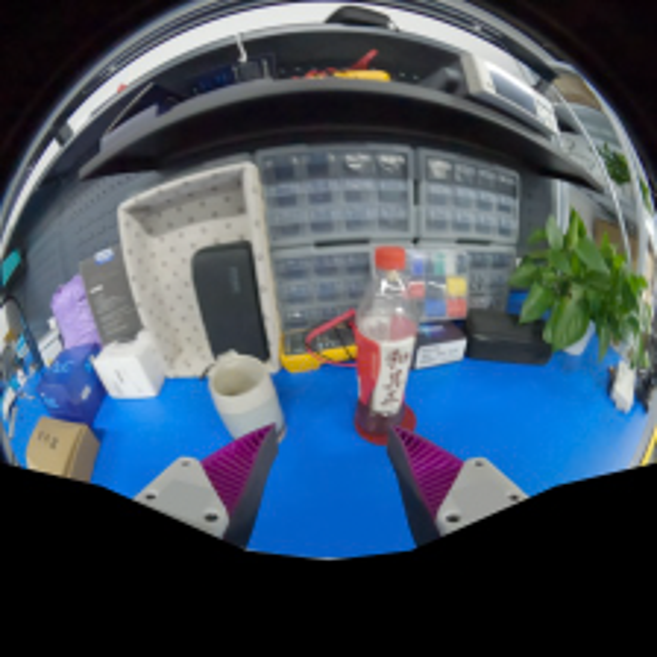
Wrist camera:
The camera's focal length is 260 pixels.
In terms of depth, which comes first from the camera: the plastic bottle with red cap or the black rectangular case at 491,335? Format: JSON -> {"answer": "plastic bottle with red cap"}
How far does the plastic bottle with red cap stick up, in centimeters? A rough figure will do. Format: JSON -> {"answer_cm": 23}
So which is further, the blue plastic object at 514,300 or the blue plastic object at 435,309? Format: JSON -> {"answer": "blue plastic object at 514,300"}
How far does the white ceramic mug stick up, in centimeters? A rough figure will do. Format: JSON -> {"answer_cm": 10}
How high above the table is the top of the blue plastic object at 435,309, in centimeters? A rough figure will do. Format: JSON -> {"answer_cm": 9}
